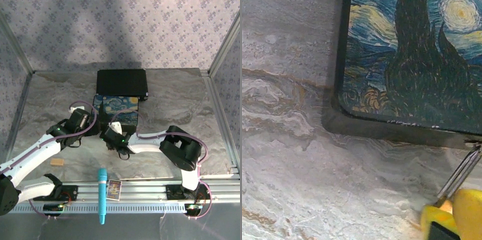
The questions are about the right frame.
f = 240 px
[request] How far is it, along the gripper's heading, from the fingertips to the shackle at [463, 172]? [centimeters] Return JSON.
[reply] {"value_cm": 9.4}
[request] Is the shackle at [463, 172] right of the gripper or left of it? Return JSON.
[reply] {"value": "right"}
